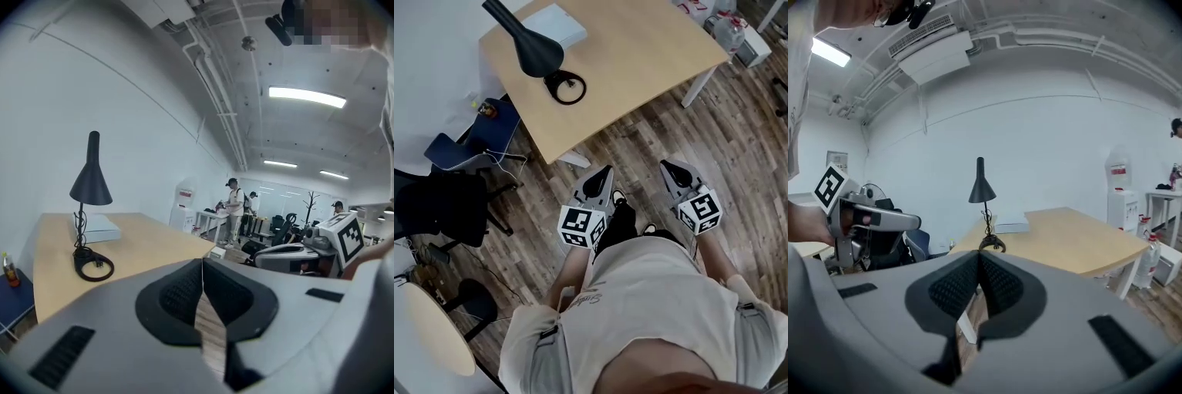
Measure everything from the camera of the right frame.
What's the range from the camera to the lamp at pixel (981, 188)? Give it in m.
=> I'd estimate 0.554 m.
Next, the distance between the lamp at pixel (981, 188) and the spot at (1025, 95). Give it in m.
=> approx 1.485 m
What's the range from the camera to the spot at (1022, 98)? Give it in m.
=> The depth is 1.168 m.
Which is further into the scene, the spot at (1025, 95) or the spot at (1029, 234)?
=> the spot at (1025, 95)
If I'm looking through this camera, how far away is the spot at (892, 261)? Give it in m.
=> 0.867 m or so.
What distance is the spot at (1028, 176) from the camera at? Give it in m.
=> Looks like 1.264 m.
depth of the spot at (1039, 134)
Give it in m.
=> About 1.185 m from the camera.
What's the depth of the spot at (1023, 195) in this frame? Give it in m.
=> The camera is 1.294 m from the spot at (1023, 195).
